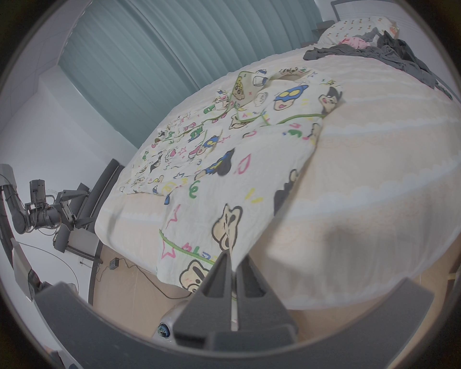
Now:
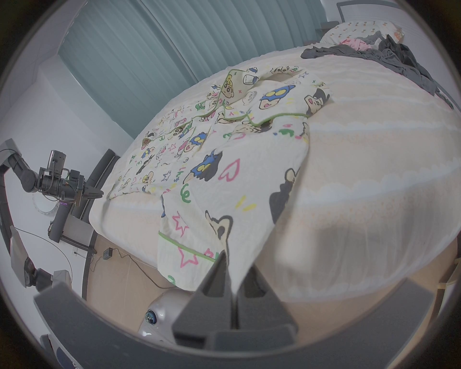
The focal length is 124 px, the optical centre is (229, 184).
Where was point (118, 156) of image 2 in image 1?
[123, 166]
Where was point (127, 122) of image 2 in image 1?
[131, 131]
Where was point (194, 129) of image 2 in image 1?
[206, 133]
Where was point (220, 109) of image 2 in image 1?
[232, 111]
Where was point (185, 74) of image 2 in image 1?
[186, 82]
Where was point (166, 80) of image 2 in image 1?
[168, 88]
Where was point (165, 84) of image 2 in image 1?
[166, 93]
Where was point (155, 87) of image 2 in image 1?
[157, 96]
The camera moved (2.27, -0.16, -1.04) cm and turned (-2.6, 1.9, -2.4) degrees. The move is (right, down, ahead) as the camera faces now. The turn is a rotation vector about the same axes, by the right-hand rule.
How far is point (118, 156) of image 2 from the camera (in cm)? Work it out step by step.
Same point in image 1: (123, 166)
Lens distortion: too large to triangulate
Depth by eye ≈ 165.5 cm
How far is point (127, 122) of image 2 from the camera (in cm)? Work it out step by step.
Same point in image 1: (131, 131)
Lens distortion: too large to triangulate
Depth by eye ≈ 161.5 cm
